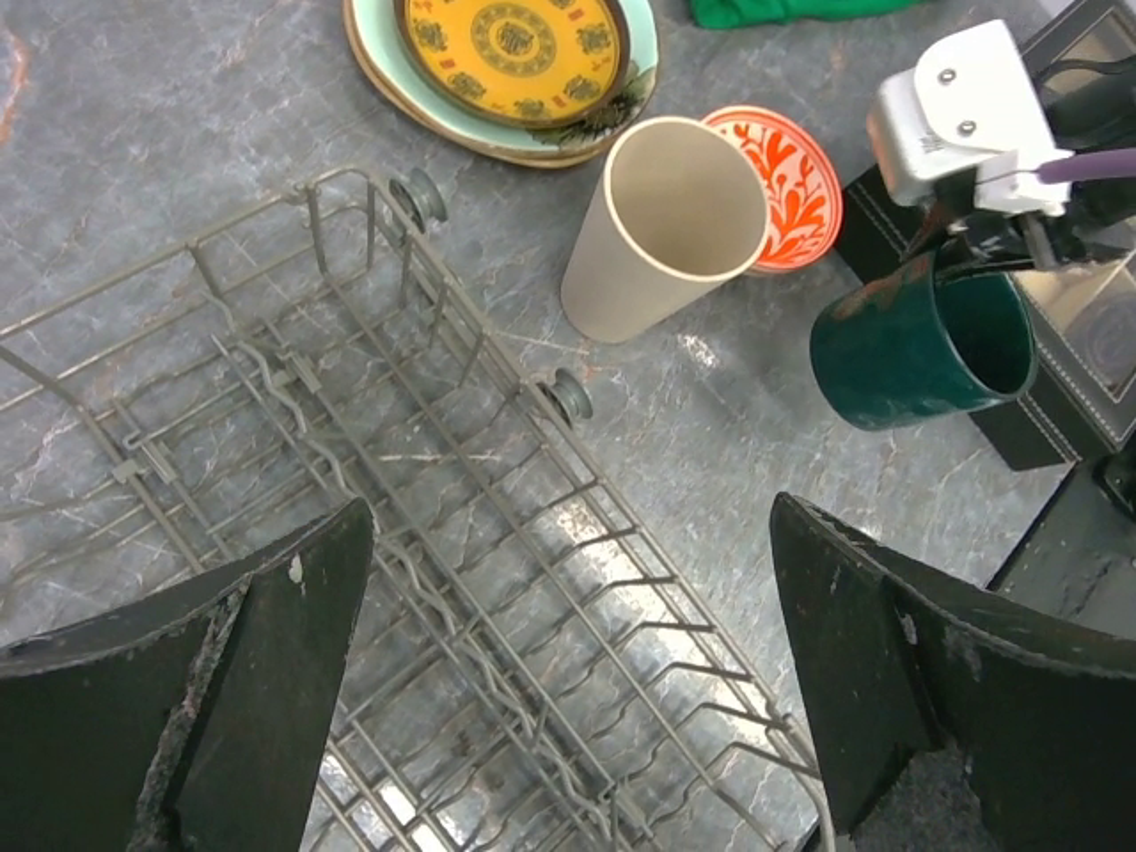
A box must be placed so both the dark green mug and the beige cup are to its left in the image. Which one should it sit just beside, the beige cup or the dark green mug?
The dark green mug
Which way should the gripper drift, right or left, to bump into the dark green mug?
Right
